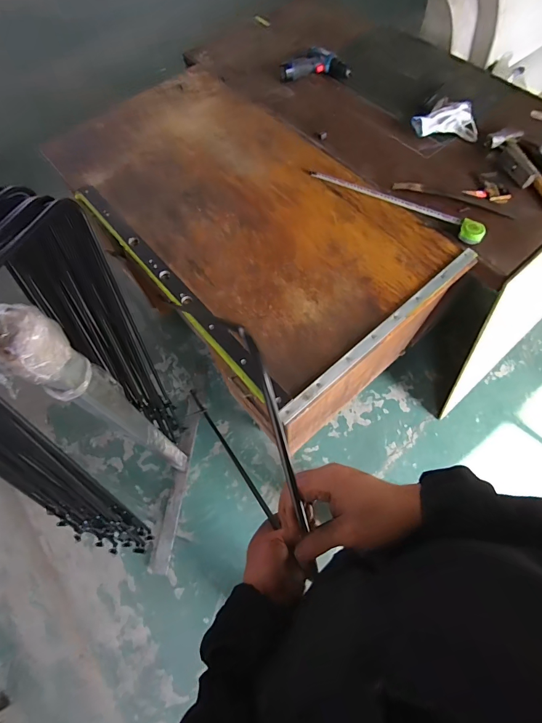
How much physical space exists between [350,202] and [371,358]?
1.543 ft

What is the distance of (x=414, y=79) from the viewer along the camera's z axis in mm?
1279

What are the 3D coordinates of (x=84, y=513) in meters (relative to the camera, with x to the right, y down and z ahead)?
(-0.467, 0.382, 0.888)

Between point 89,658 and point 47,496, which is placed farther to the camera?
point 89,658

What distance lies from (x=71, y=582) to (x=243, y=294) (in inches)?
50.76

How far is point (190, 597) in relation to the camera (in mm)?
1266

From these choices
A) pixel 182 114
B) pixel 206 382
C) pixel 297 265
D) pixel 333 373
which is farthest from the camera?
pixel 206 382

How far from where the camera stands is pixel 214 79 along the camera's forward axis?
121.2 cm

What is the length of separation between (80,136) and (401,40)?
1136 mm

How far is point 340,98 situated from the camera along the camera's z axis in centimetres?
120.6

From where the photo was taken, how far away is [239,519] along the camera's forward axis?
1.361 meters

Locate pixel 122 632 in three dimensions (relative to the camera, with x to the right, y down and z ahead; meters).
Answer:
(-0.523, 0.952, 1.246)

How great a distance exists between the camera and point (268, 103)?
1205 mm

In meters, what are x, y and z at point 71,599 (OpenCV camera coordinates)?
(-0.735, 0.879, 1.308)

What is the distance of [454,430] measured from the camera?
1.449 metres

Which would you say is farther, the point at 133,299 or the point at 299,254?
the point at 133,299

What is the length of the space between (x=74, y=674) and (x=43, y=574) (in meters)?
0.350

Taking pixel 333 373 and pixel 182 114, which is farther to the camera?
pixel 182 114

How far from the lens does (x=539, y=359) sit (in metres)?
1.546

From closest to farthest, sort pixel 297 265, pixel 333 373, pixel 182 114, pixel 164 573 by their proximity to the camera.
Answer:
pixel 333 373 → pixel 297 265 → pixel 182 114 → pixel 164 573

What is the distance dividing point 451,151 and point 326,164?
0.388 m

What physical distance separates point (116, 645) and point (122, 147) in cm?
165.0

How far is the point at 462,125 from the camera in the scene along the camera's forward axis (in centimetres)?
104.9
